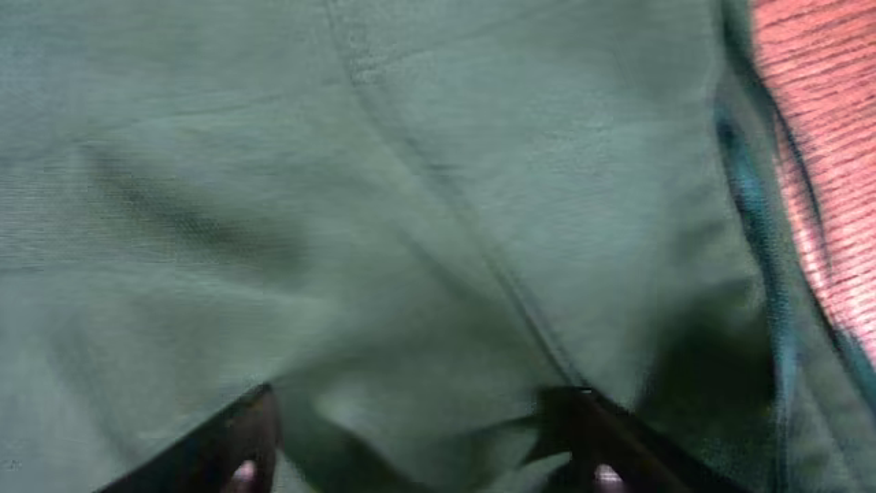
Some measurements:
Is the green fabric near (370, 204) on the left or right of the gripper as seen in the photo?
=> left
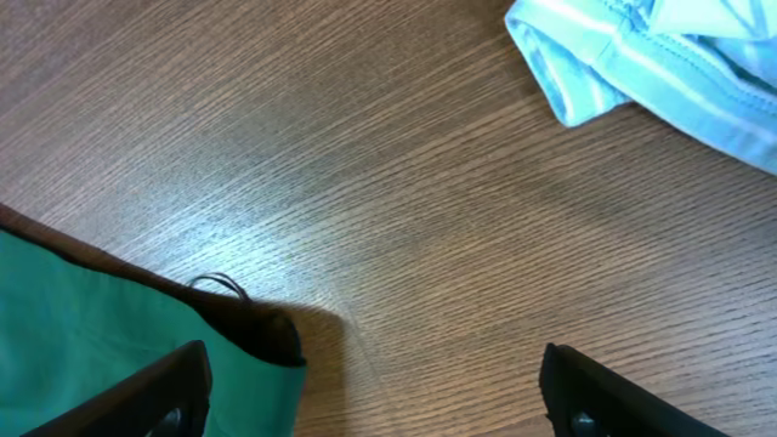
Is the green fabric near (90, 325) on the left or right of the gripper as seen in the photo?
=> left
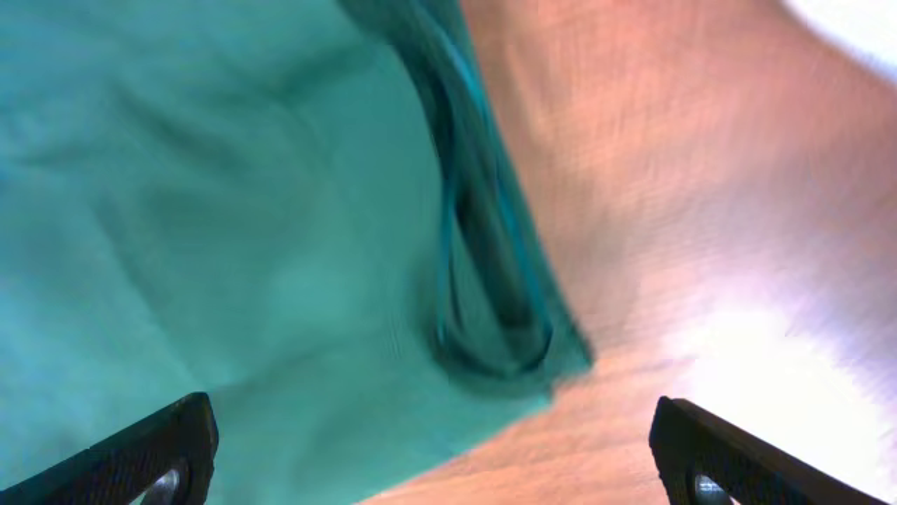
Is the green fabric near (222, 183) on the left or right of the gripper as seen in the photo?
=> left
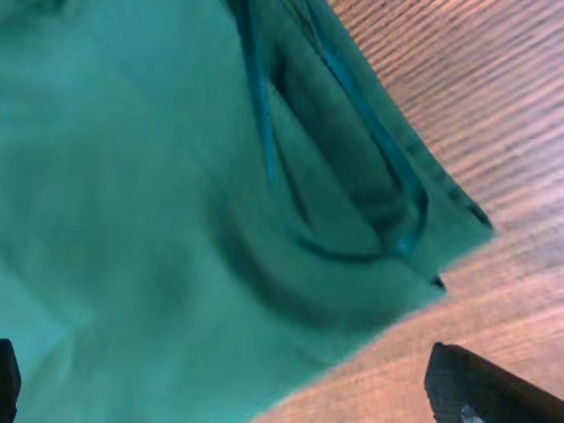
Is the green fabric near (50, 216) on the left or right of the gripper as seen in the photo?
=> left
